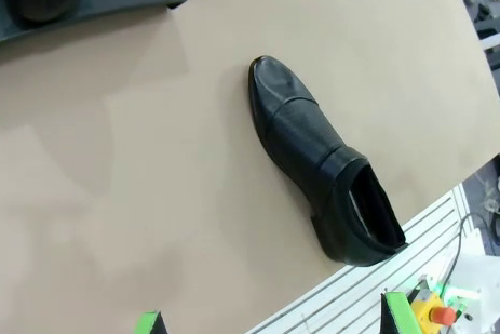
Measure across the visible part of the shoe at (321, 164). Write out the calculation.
True size ~ 26.9 cm
Endpoints: (259, 57), (378, 261)
Size in pixels = sqrt((378 - 259)**2 + (261 - 57)**2) = 236 px
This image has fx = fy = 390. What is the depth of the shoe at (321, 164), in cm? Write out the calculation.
Distance from the camera = focal length * true size / size in pixels = 390 * 26.9 / 236 = 44.5 cm
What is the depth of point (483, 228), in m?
2.272
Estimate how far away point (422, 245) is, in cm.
78.7
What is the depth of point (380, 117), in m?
0.557
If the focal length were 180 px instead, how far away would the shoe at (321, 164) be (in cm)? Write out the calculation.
Distance from the camera = focal length * true size / size in pixels = 180 * 26.9 / 236 = 20.5 cm
